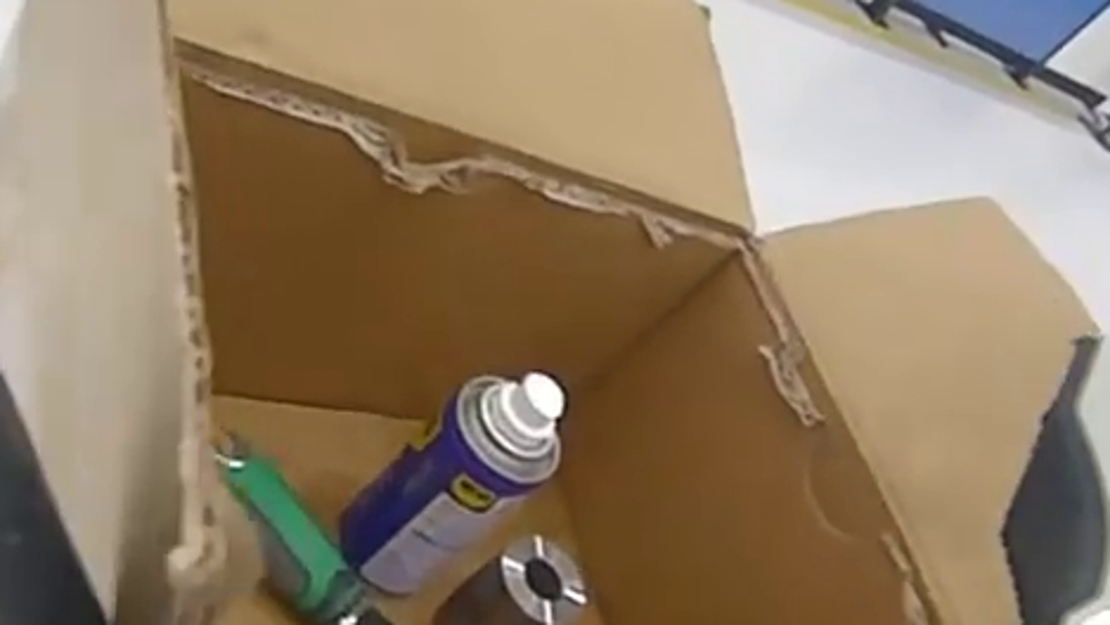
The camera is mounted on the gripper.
width (the can located at 488,446) - 4.3 cm
3D dist the cylinder located at 531,593 to the brown cardboard box located at 405,133 - 18.1 cm
